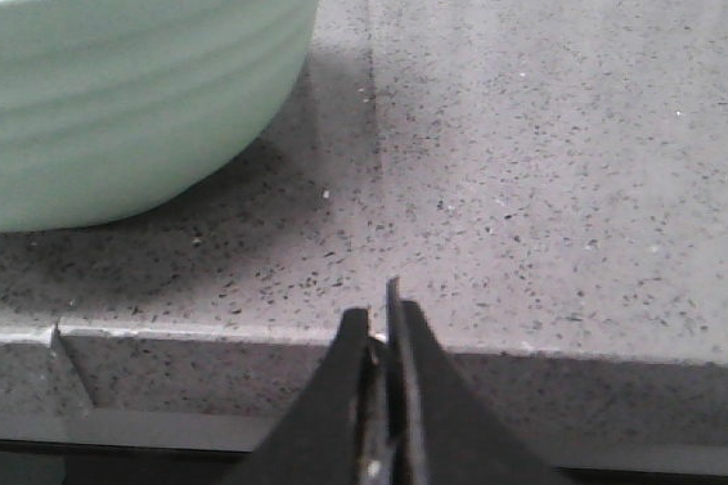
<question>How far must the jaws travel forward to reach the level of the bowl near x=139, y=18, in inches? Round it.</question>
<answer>2 inches</answer>
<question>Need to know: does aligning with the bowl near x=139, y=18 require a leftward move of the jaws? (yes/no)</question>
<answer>yes</answer>
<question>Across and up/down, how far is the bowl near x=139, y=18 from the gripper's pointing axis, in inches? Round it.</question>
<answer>left: 2 inches and up: 2 inches</answer>
